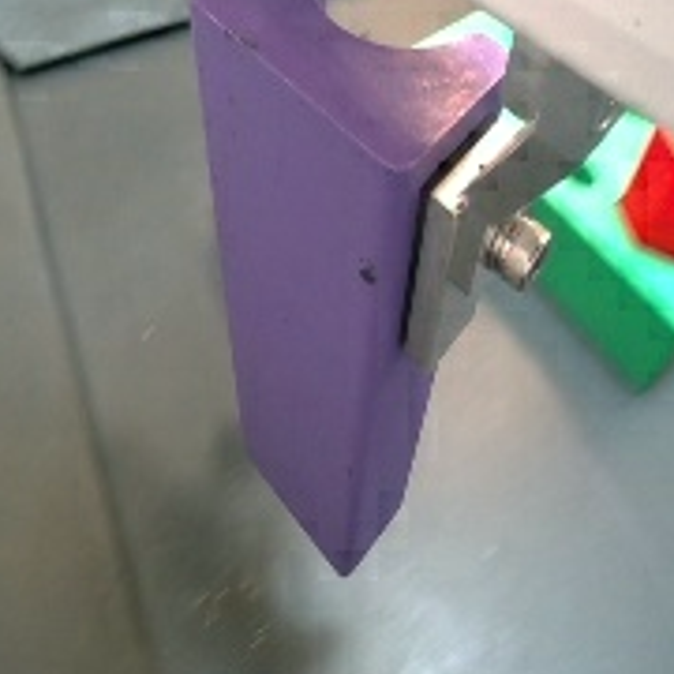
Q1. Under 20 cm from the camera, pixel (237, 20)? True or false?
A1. True.

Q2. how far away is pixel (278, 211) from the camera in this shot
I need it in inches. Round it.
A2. 5 in.

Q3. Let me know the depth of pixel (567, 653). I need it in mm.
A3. 285 mm.

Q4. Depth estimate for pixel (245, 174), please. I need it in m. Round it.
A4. 0.13 m.

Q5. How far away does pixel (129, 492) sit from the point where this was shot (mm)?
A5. 305 mm.

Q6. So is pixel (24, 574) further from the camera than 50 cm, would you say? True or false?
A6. False.

